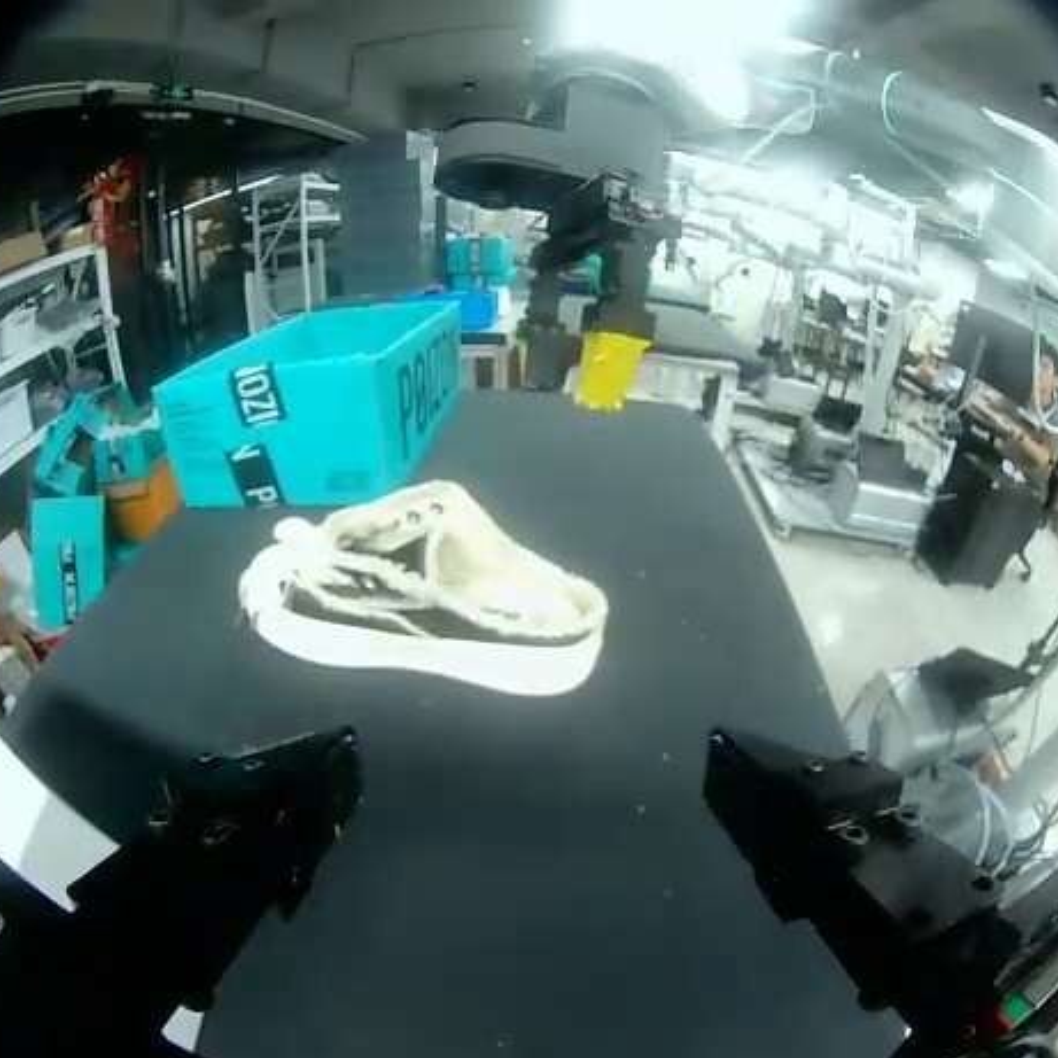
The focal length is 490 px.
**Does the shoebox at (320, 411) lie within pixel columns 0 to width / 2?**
Yes.

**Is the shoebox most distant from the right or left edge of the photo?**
Right.

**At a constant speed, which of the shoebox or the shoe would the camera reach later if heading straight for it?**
The shoebox.

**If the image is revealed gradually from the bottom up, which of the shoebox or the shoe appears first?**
The shoe.

